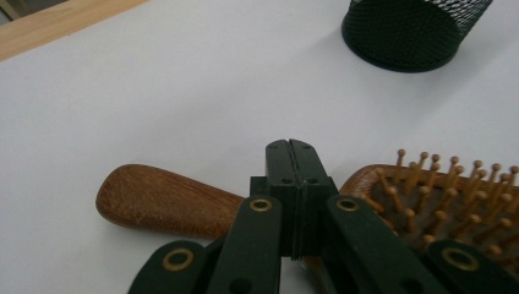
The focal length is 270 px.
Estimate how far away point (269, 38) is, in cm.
20.3
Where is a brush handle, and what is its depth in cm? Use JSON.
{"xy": [152, 199], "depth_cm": 12.3}
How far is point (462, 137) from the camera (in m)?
0.153
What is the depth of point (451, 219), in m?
0.091
